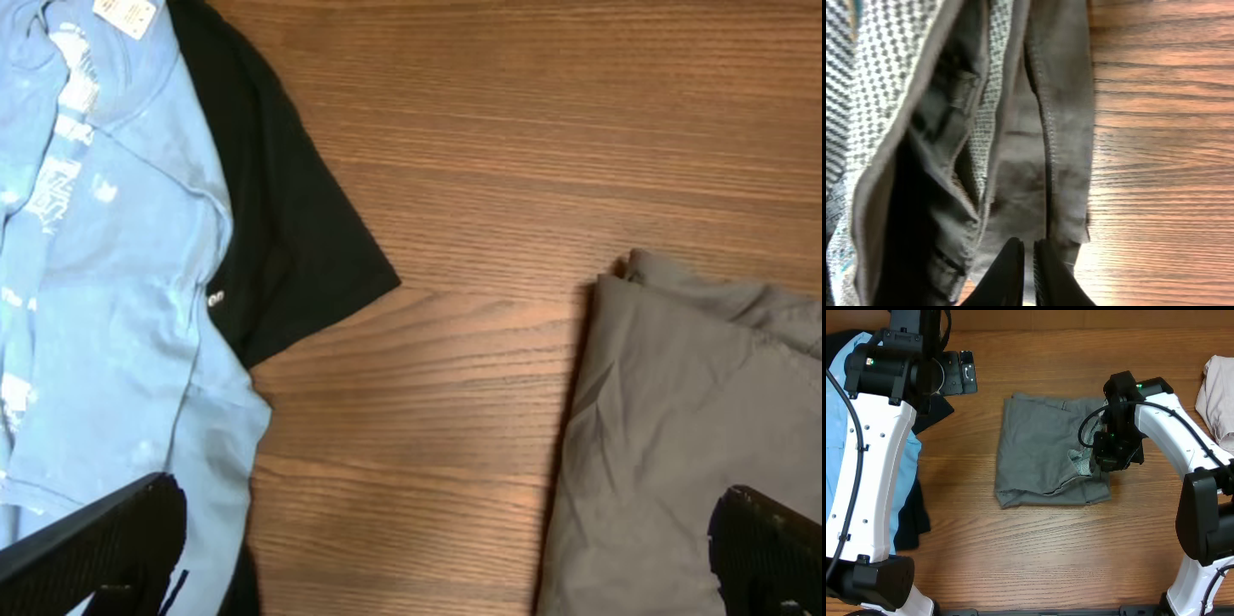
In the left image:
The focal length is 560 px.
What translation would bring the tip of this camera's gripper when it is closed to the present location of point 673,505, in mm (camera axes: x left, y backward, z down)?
(-156, -235, 88)

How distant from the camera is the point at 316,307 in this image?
0.39 meters

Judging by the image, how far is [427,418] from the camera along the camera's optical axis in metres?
0.38

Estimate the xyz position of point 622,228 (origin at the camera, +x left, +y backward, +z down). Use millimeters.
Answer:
(-154, -393, -58)

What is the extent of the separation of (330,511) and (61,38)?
1.238 ft

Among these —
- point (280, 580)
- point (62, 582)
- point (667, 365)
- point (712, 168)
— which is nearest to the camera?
point (62, 582)

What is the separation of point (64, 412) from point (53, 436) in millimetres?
17

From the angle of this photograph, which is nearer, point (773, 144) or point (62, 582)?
point (62, 582)

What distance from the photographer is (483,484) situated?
14.69 inches

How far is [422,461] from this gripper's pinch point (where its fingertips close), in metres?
0.29

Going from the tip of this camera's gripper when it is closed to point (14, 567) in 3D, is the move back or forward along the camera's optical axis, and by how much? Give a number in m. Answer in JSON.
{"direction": "back", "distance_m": 0.030}

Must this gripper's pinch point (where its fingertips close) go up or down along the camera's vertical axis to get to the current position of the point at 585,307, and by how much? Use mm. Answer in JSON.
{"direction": "up", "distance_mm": 35}

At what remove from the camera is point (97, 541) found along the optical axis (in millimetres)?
76

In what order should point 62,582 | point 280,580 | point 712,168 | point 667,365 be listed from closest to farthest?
point 62,582
point 667,365
point 280,580
point 712,168

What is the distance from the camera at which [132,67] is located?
0.40 meters

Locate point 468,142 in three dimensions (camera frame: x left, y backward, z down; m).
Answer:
(-0.043, -0.408, -0.122)

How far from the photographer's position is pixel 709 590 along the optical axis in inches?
13.17

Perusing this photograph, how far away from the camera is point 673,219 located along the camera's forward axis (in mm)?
393

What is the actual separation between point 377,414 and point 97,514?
0.31 m

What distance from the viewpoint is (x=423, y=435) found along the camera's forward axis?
0.38 metres

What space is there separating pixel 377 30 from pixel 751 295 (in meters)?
0.33

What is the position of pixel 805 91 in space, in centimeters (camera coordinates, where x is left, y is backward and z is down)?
(-30.3, -40.1, -16.6)

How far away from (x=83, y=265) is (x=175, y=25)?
7.25 inches

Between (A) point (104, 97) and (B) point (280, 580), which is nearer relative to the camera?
(B) point (280, 580)

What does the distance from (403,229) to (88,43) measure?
25.4 centimetres

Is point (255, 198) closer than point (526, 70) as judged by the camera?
Yes

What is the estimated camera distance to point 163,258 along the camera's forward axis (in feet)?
1.22
